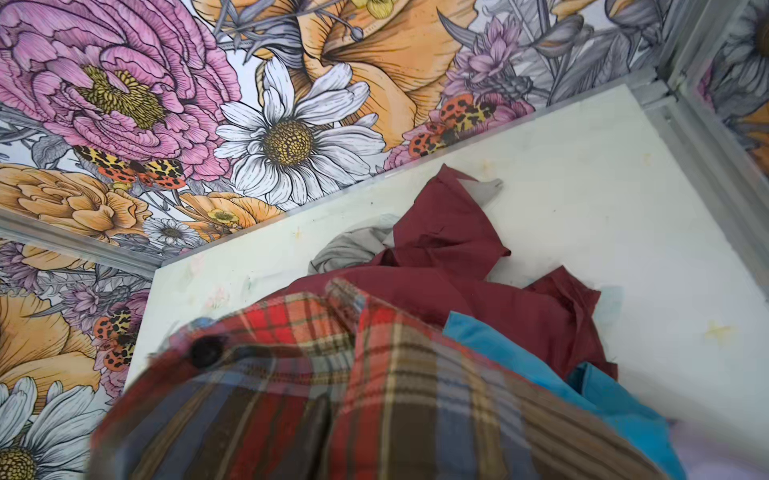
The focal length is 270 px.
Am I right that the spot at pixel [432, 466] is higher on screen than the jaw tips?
no
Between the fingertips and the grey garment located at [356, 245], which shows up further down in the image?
the fingertips
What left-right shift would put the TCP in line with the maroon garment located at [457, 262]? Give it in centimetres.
right by 11.7 centimetres
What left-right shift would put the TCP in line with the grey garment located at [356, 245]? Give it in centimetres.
left by 2.9 centimetres
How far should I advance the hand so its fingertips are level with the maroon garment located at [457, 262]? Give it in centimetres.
26.7 centimetres
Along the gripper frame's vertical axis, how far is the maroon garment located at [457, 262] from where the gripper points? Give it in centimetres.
down by 9.1 centimetres
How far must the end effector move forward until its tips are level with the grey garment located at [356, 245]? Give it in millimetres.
345 millimetres
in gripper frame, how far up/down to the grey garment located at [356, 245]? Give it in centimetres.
down by 10.3 centimetres
